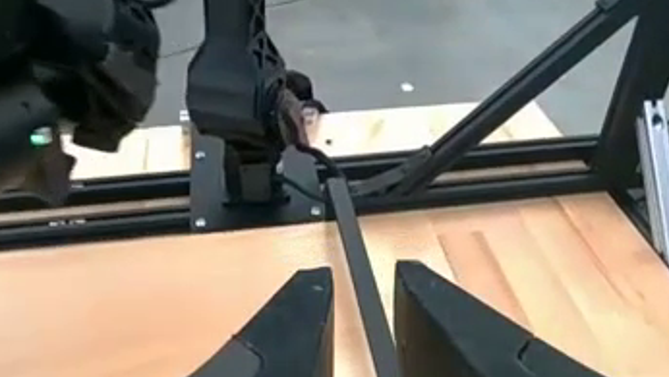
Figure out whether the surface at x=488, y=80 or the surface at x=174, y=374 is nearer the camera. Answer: the surface at x=174, y=374
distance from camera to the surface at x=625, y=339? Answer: 50.7 centimetres
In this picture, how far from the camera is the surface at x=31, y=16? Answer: 26.5 centimetres
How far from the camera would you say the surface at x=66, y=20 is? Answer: 28.7 centimetres
